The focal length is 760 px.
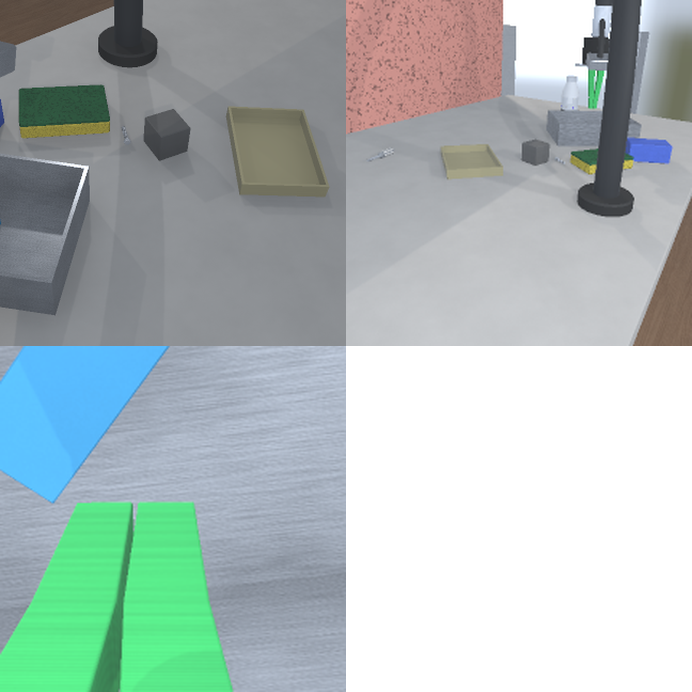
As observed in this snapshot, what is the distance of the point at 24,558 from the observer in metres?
0.208

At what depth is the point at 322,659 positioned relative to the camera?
0.177m

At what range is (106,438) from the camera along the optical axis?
0.629 feet

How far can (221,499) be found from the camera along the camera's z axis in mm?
198
